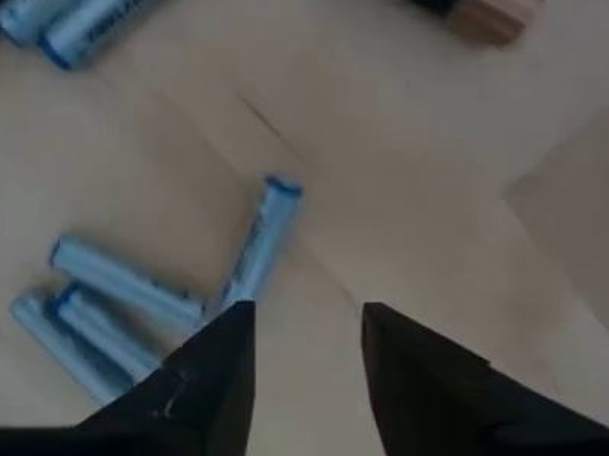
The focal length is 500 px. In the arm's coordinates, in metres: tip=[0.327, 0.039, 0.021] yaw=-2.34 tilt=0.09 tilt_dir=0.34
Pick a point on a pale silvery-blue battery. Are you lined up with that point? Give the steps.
Pale silvery-blue battery: pixel (281, 192)
Going straight down, the gripper lands at: (307, 269)
Offset right in the image: about -0.007 m
Offset up in the image: about 0.023 m
Image right, in the arm's axes = (cos(yaw), sin(yaw)) = (cos(-2.34), sin(-2.34)) = (-0.696, -0.718)
Image up, in the arm's axes = (-sin(yaw), cos(yaw)) = (0.718, -0.696)
Move = offset right * image right + offset up * image up = -0.007 * (-0.696, -0.718) + 0.023 * (0.718, -0.696) = (0.021, -0.011) m
Target = tip + move = (0.327, 0.039) + (0.021, -0.011) = (0.348, 0.028) m
Length of the move = sqrt(0.021^2 + (-0.011)^2) = 0.024 m
Lined up (within 0.02 m)? 0.024 >= 0.02, so no
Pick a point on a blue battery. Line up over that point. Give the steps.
Blue battery: pixel (100, 376)
Going straight down, the gripper lands at: (307, 269)
Offset right in the image: about -0.057 m
Offset up in the image: about -0.030 m
Image right, in the arm's axes = (cos(yaw), sin(yaw)) = (cos(-2.34), sin(-2.34)) = (-0.696, -0.718)
Image up, in the arm's axes = (-sin(yaw), cos(yaw)) = (0.718, -0.696)
Move = offset right * image right + offset up * image up = -0.057 * (-0.696, -0.718) + (-0.030) * (0.718, -0.696) = (0.018, 0.062) m
Target = tip + move = (0.327, 0.039) + (0.018, 0.062) = (0.345, 0.101) m
Length of the move = sqrt(0.018^2 + 0.062^2) = 0.065 m
Already lined up (within 0.02 m)? 0.065 >= 0.02, so no
